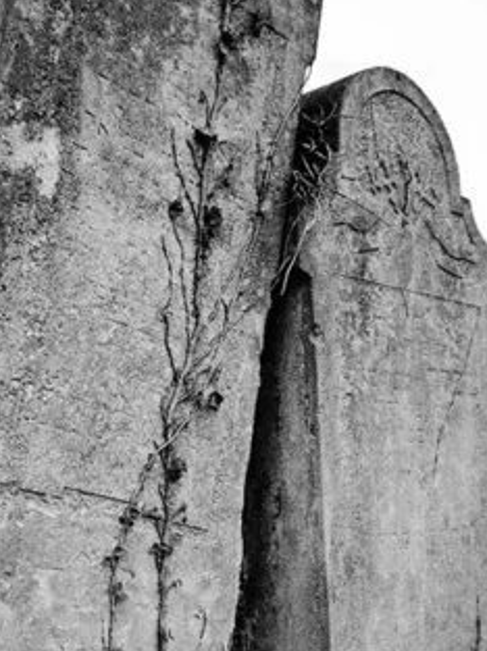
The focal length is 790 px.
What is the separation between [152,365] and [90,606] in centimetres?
69

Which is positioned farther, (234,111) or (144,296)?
(234,111)

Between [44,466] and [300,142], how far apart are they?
1.63m

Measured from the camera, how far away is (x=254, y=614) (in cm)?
246

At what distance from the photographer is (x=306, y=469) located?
2.46 m

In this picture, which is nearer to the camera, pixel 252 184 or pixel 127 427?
pixel 127 427

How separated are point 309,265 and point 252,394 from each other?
1.60ft

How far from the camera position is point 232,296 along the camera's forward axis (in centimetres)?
251

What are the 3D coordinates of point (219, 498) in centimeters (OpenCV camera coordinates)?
(-7, 51, 230)

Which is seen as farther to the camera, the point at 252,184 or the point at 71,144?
the point at 252,184

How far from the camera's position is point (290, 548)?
2429 mm

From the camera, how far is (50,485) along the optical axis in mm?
1934

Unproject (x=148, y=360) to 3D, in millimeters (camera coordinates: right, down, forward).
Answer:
(-269, 100, 2242)

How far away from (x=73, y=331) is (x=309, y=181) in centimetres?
110

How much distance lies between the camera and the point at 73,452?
6.56ft

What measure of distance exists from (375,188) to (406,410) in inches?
32.7

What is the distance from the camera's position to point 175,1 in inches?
102

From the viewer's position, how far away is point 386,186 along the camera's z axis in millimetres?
3089

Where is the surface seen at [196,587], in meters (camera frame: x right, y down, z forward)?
(-0.13, 0.74, 2.17)

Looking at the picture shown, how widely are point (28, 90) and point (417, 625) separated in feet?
6.63

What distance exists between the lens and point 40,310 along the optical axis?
203 centimetres
